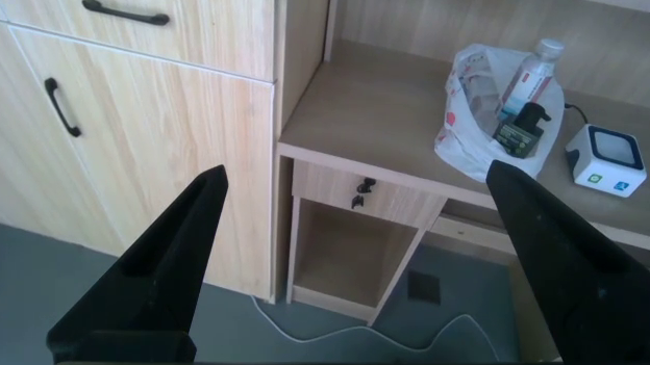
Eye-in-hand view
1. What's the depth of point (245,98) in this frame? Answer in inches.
19.6 inches.
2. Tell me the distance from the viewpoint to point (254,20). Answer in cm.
42.3 centimetres.
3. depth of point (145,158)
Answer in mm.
622 millimetres.
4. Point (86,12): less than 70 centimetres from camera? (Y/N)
Y.
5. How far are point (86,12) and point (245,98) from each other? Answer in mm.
229 millimetres.
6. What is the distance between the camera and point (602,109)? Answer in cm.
73.7 centimetres.
